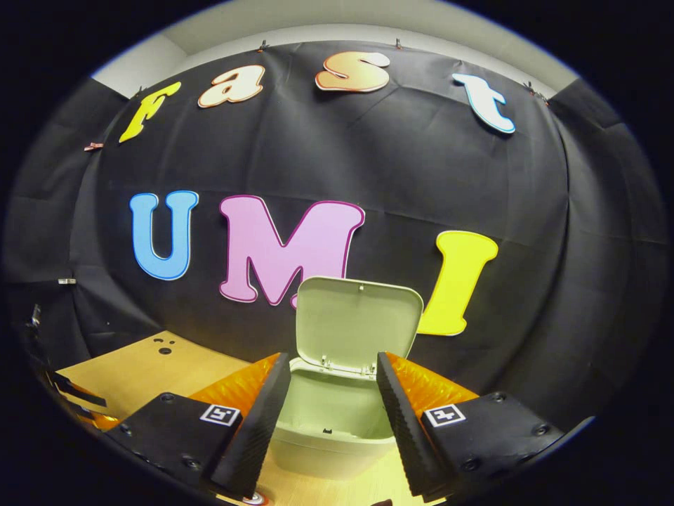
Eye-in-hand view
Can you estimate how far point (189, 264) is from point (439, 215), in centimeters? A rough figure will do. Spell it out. sixty-six centimetres
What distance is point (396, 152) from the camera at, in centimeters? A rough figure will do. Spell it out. forty-four centimetres
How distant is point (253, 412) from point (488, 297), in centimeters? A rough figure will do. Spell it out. fifty-seven centimetres
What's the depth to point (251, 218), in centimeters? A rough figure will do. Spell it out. forty-nine centimetres
